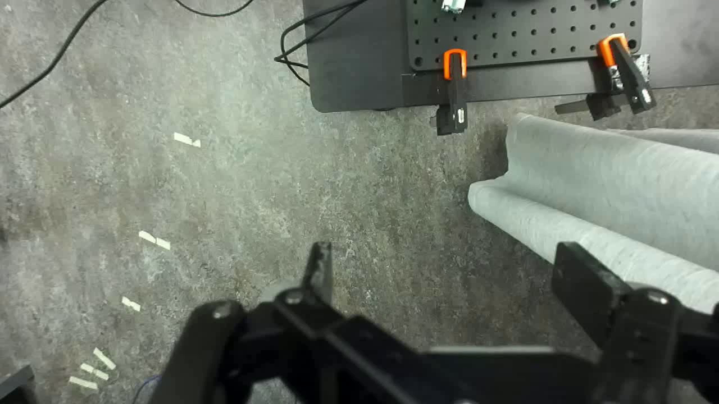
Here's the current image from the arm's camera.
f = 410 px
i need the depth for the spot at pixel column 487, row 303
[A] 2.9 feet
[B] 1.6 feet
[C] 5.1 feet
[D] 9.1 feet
[C]
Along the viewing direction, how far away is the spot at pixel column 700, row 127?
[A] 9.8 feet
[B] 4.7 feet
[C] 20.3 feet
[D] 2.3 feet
[B]
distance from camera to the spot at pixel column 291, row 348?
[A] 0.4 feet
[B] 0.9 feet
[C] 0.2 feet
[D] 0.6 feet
[A]
